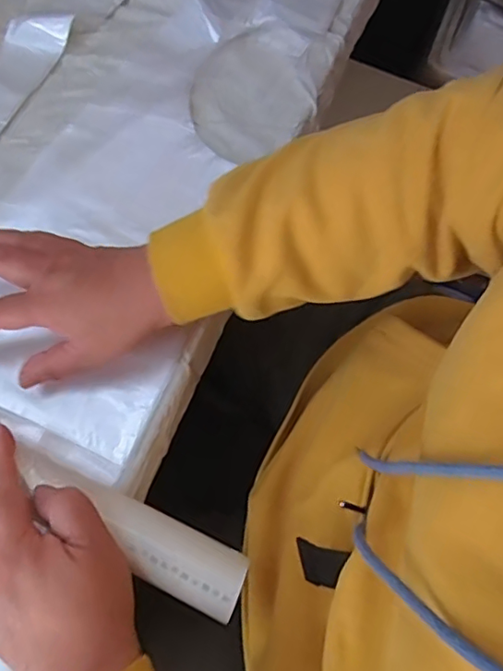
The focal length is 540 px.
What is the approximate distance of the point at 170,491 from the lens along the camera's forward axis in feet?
2.12

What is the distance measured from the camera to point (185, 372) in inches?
16.52

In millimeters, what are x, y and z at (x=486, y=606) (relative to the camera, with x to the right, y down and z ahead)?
(84, 97, 221)

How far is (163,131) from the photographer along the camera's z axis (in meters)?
0.48

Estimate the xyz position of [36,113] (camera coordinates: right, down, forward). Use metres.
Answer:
(-0.208, -0.215, 0.486)

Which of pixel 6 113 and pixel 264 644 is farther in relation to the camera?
pixel 6 113

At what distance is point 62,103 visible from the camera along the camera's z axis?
490 millimetres

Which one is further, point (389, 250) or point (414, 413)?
point (414, 413)

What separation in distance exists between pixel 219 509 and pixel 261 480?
0.23m

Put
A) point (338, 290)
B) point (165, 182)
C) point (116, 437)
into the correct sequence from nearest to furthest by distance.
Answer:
1. point (338, 290)
2. point (116, 437)
3. point (165, 182)

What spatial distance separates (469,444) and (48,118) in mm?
448

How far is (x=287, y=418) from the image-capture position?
46.0 cm

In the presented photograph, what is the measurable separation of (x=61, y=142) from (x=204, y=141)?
134 mm

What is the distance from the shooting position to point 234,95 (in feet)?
1.64

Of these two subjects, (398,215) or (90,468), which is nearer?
(398,215)

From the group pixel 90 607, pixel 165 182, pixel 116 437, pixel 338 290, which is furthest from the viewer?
pixel 165 182

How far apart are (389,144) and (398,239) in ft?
0.19

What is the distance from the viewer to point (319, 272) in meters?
0.34

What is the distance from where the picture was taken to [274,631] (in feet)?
1.27

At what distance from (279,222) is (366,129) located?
74mm

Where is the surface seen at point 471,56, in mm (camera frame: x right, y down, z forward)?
(321, -411, 781)

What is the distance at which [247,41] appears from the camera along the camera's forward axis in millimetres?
508

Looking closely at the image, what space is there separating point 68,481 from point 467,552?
9.36 inches
